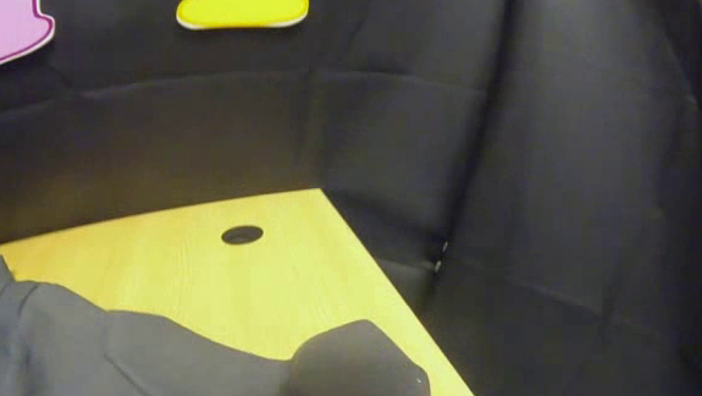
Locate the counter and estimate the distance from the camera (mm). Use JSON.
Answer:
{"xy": [250, 289], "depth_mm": 370}

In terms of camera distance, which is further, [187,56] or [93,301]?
[187,56]

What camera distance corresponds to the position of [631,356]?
0.36m

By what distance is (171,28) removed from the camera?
0.41 meters

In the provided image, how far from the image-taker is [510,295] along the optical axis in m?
0.49

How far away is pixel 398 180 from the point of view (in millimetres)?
620

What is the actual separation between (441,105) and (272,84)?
243 millimetres

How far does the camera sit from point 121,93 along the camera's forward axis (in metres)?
0.43

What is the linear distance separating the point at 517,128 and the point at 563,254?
0.642 feet

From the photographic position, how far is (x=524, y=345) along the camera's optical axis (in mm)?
470

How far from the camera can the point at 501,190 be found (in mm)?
513

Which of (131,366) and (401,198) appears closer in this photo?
(131,366)

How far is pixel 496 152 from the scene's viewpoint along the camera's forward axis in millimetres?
519

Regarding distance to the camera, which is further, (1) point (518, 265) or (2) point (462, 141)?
(2) point (462, 141)

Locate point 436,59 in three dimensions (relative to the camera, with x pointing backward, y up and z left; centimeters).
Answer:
(-54.2, 23.9, -12.3)

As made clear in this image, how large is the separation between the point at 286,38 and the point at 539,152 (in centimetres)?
36.3

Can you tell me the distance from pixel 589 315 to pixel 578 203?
0.16 meters

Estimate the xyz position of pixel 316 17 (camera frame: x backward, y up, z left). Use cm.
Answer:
(-47.6, 28.0, 4.4)
